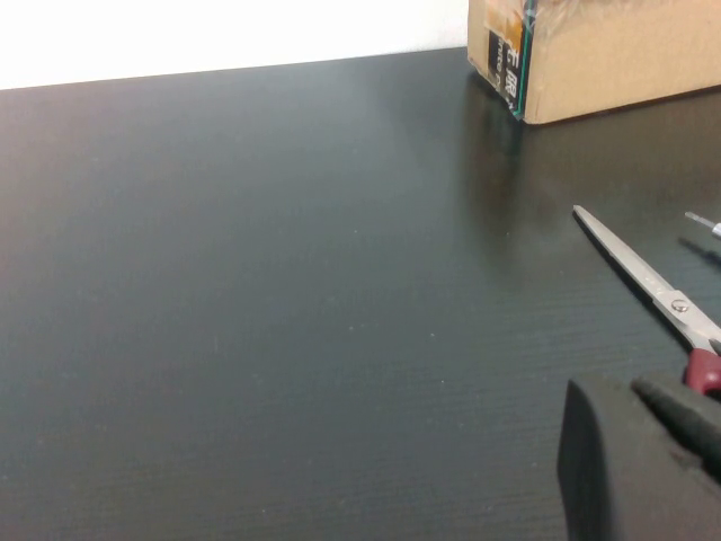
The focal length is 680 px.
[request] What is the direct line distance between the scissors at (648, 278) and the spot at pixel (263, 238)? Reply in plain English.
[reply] Straight-line distance, the scissors at (648, 278) to the spot at pixel (263, 238): 20.3 cm.
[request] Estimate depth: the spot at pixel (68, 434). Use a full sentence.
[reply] The camera depth at the spot at pixel (68, 434) is 29.1 cm.
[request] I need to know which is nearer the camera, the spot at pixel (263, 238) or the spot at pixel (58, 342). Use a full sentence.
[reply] Comparing the spot at pixel (263, 238) and the spot at pixel (58, 342), the smaller distance from the camera belongs to the spot at pixel (58, 342).
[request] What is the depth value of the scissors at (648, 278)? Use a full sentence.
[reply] In this image, the depth of the scissors at (648, 278) is roughly 33.6 cm.
